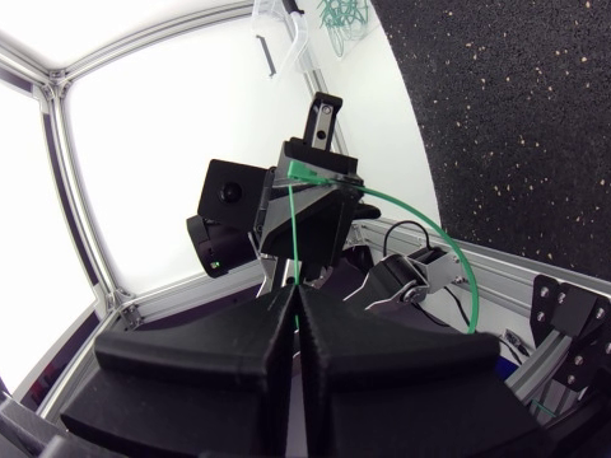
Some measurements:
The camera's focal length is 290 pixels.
Range to the surface at 404,64? Answer in a sentence.
Relative to the camera, the surface at 404,64 sits at a depth of 15.8 inches.
camera to the surface at 391,271 distance pls
Answer in a sentence.
As far as I can tell, the surface at 391,271 is 17.6 inches from the camera.
The surface at 307,94 closer than the surface at 425,132? Write 1 for yes and 0 for no.
0
What's the depth of the surface at 387,33 in this frame? Answer in a sentence.
The surface at 387,33 has a depth from the camera of 15.6 inches.
How far is the surface at 406,50 from where the picture was taken? Answer in a sentence.
The surface at 406,50 appears at a camera distance of 14.9 inches.
